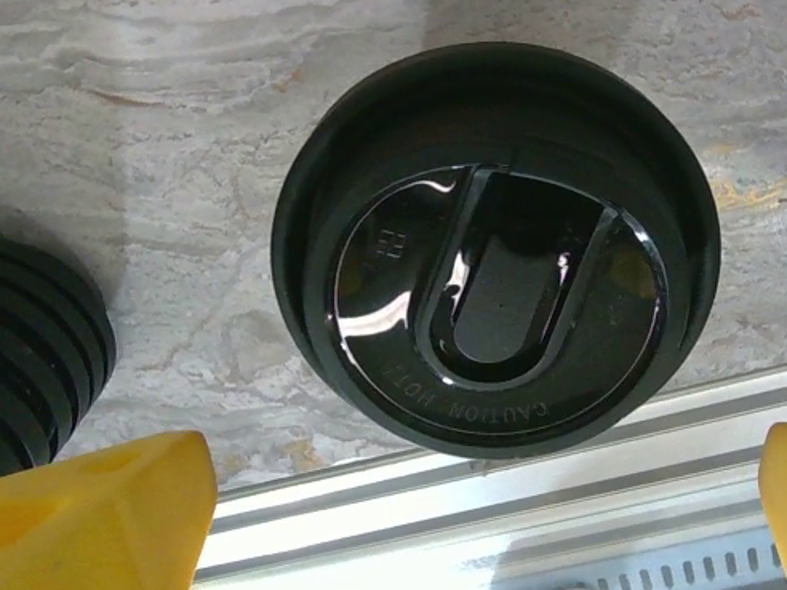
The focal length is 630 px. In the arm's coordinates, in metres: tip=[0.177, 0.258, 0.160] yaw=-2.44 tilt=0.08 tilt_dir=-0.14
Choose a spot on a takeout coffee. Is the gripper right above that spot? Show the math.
Takeout coffee: at (496, 271)
Where the gripper would land: (494, 363)
Offset right in the image ≈ 0.001 m
Offset up in the image ≈ 0.019 m
Image right, in the arm's axes = (cos(yaw), sin(yaw)) = (cos(-2.44), sin(-2.44)) = (-0.764, -0.645)
Image up, in the arm's axes = (-sin(yaw), cos(yaw)) = (0.645, -0.764)
Move = offset right · image right + offset up · image up = 0.001 · (-0.764, -0.645) + 0.019 · (0.645, -0.764) = (0.011, -0.015) m
New position = tip + move = (0.177, 0.258) + (0.011, -0.015) = (0.188, 0.243) m
Distance to move = √(0.011² + (-0.015)²) = 0.019 m
Lined up (within 0.02 m)? 0.019 < 0.02, so yes
